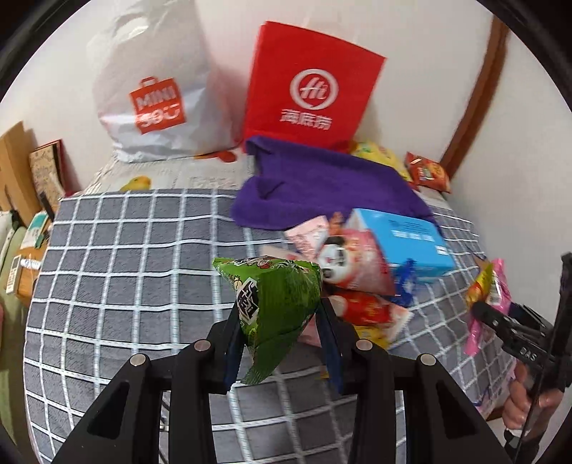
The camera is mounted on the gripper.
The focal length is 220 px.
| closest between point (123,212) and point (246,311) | Point (246,311). |
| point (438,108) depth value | 46.0cm. |
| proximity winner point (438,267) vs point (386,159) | Point (438,267). |
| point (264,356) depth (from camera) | 9.0cm. |
